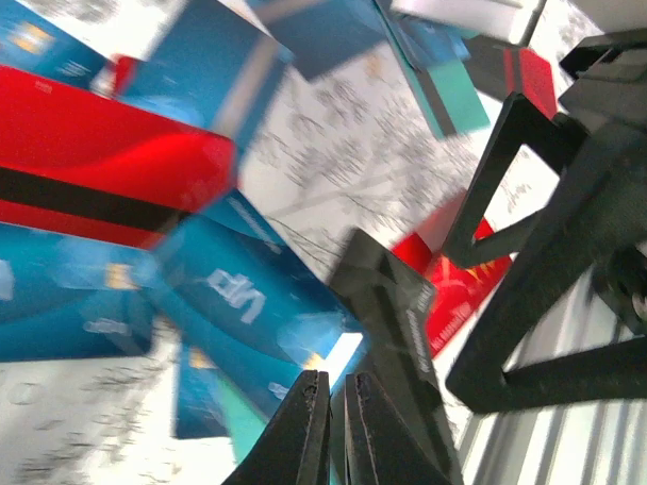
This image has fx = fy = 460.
What vertical direction in the picture is the blue credit card at pixel 230,284 from the blue VIP card at pixel 211,74, up or down?
down
Judging by the photo, is the blue VIP card at pixel 211,74 left of the gripper fingertips or right of them?
left
moving the gripper 10 centimetres forward: do the fingertips end up past the blue VIP card at pixel 211,74? Return a boolean.
False
Would 20 centimetres of travel straight ahead put the fingertips further forward than the blue credit card at pixel 230,284? Return a boolean.
True
